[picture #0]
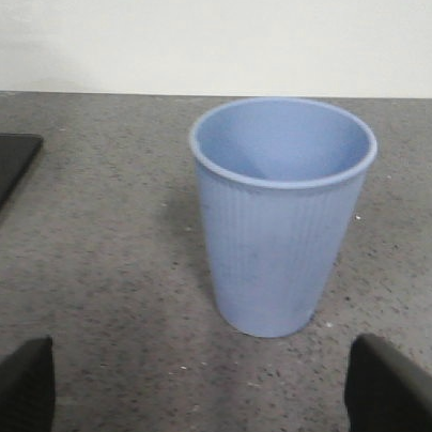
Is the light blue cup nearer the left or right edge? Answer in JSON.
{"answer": "right"}

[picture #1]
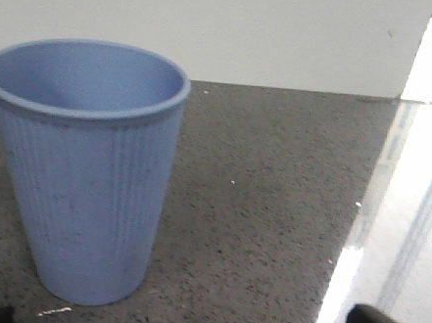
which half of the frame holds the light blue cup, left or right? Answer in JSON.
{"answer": "left"}

